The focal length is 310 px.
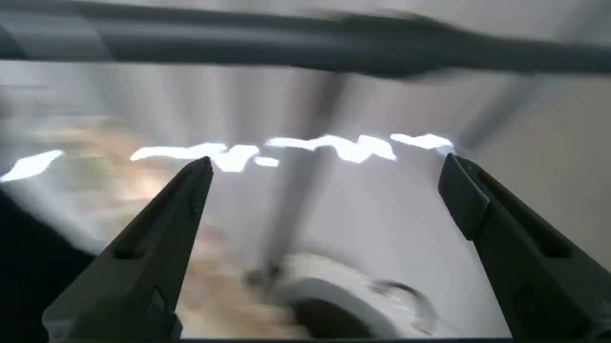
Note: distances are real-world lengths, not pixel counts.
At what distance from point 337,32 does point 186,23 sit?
77mm

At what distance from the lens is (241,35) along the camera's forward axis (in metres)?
0.161

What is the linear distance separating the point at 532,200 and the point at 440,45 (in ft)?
4.161

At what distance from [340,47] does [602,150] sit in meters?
1.200

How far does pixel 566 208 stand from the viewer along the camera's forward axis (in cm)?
104.3

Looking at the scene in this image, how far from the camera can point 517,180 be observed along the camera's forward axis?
120.5 centimetres

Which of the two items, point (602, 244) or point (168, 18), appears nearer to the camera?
point (168, 18)

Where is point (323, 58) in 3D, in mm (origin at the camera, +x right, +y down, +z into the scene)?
(10, -60, 165)

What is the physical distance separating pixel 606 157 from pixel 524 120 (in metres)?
0.299

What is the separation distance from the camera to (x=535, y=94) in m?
1.139

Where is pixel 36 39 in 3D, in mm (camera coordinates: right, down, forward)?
(-123, -60, 139)

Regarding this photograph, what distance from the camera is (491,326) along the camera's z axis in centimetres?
124.1

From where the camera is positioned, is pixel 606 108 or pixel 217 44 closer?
pixel 217 44

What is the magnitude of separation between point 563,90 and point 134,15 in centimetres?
133.3

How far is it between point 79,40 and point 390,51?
15.5 centimetres

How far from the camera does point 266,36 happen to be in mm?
162

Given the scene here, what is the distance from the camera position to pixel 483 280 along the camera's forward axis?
127.4 centimetres

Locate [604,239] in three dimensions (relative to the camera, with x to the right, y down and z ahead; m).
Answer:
(0.944, 0.224, 0.947)

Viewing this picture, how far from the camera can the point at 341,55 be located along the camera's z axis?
165 mm

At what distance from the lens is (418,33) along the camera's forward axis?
0.174 meters

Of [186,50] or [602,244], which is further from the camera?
[602,244]
